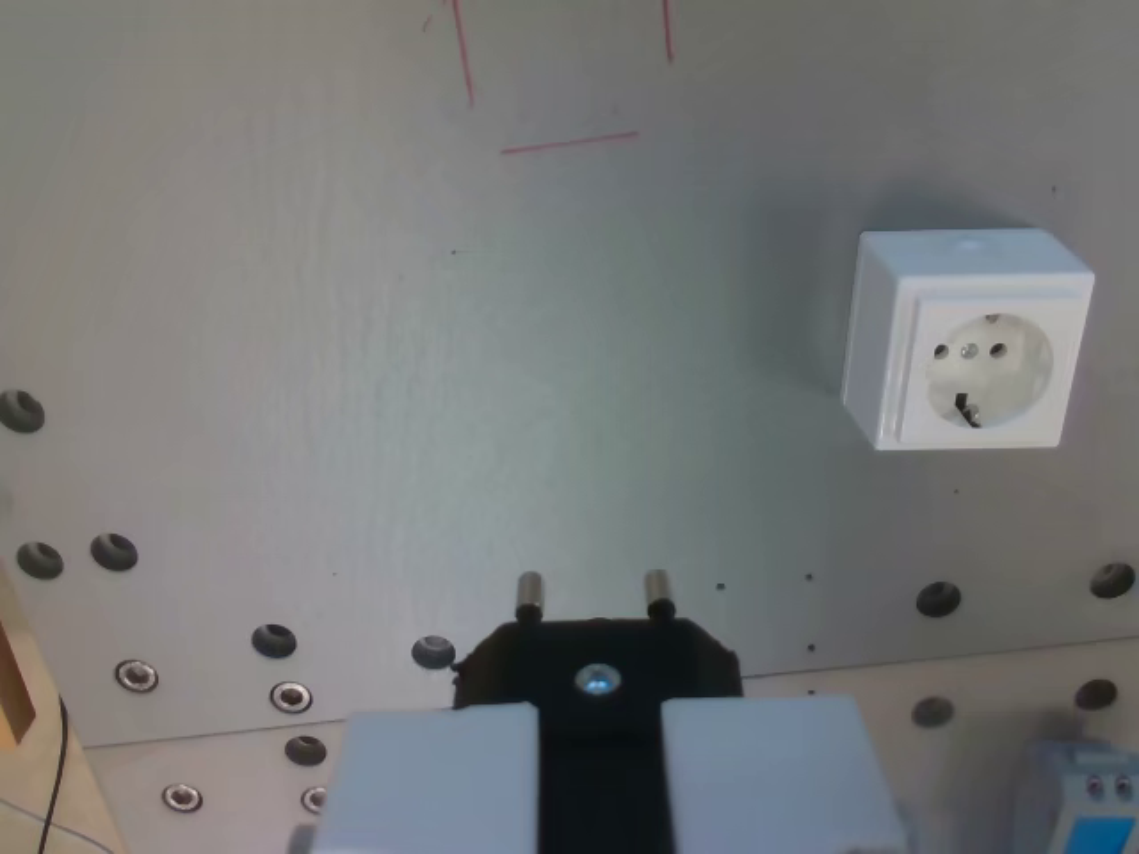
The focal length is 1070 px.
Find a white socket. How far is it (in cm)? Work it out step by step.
Position in the image: (967, 319)
Opposite edges: (968, 232), (968, 447)
Size in pixels = 447 − 232 = 215 px
Actual size ≈ 7.3 cm
Depth = focal length × actual size ÷ size in pixels = 1070 × 7.3 ÷ 215 = 36.3 cm
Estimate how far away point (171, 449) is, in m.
0.409
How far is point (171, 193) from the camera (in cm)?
36.4
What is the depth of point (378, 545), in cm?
43.0
